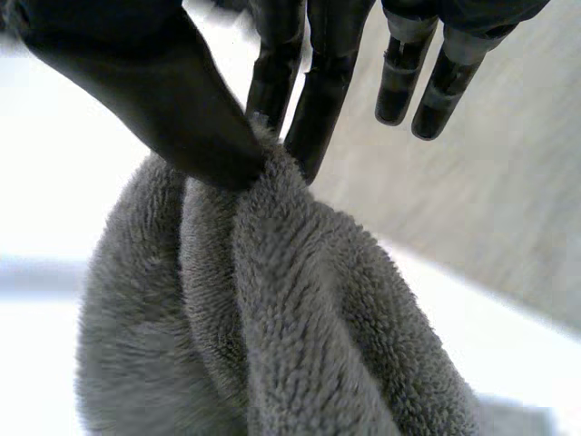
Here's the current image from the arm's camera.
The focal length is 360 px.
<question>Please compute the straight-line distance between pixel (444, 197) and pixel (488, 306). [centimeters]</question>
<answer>22.1 centimeters</answer>
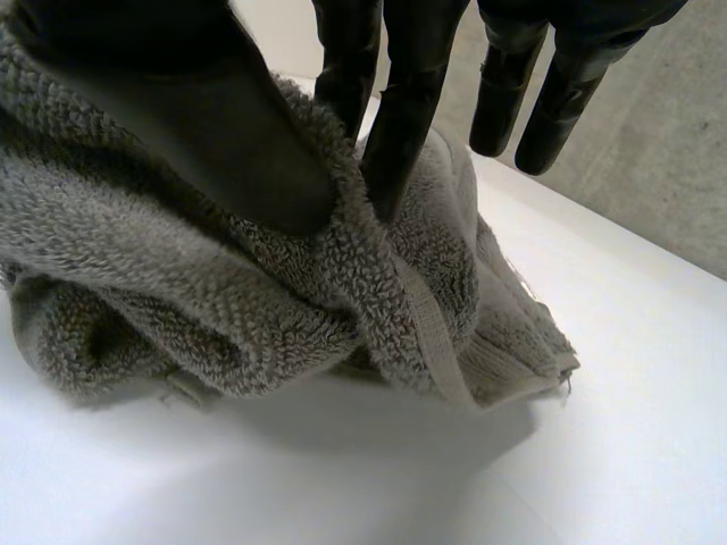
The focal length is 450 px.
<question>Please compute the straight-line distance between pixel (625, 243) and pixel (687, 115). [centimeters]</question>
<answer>17.8 centimeters</answer>
